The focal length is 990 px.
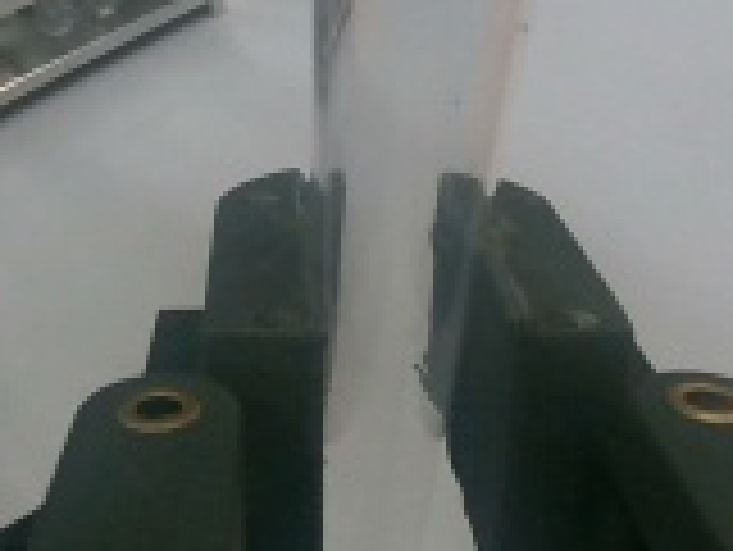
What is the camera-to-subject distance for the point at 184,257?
11.01 inches

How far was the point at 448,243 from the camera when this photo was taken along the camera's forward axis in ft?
0.257

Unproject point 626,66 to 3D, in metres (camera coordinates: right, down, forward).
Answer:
(0.083, -0.068, 0.326)

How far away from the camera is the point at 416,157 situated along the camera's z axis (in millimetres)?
72

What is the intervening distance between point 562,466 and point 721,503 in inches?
0.75

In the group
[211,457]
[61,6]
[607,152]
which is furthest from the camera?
[61,6]

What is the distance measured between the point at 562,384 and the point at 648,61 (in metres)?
0.269

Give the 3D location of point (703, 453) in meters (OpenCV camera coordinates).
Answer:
(0.023, 0.012, 0.070)

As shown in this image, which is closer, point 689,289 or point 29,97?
point 689,289

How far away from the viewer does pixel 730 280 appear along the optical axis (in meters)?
0.255

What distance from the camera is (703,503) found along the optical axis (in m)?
0.065

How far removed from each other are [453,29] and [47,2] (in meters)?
0.307

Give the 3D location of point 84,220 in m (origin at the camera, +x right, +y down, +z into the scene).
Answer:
(-0.086, -0.017, 0.295)

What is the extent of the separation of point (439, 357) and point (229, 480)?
0.027 metres

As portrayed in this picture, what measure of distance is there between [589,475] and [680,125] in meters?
0.239

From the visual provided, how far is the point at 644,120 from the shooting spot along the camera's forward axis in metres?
0.304

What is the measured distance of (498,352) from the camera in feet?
0.269

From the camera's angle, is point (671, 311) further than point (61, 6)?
No

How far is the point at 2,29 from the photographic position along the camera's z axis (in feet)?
1.112

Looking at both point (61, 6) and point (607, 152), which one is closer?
point (607, 152)

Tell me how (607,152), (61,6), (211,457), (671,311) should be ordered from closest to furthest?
(211,457)
(671,311)
(607,152)
(61,6)

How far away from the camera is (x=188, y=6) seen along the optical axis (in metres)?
0.365

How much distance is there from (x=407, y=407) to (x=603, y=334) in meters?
0.020
